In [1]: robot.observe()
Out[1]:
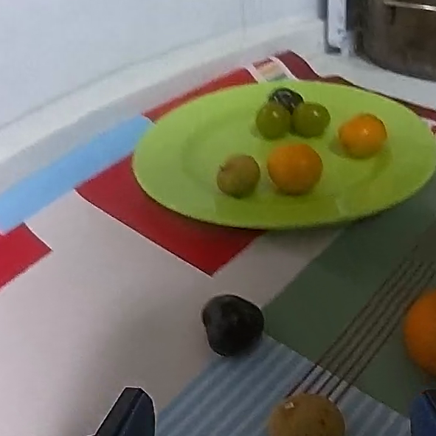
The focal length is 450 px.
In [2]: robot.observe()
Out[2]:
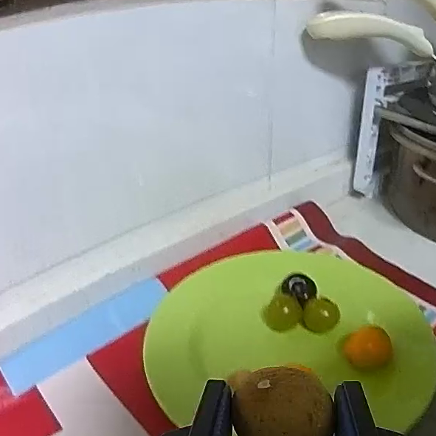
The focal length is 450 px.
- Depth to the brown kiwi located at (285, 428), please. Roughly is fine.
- approx. 11 centimeters
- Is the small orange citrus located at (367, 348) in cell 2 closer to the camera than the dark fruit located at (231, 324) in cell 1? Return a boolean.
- false
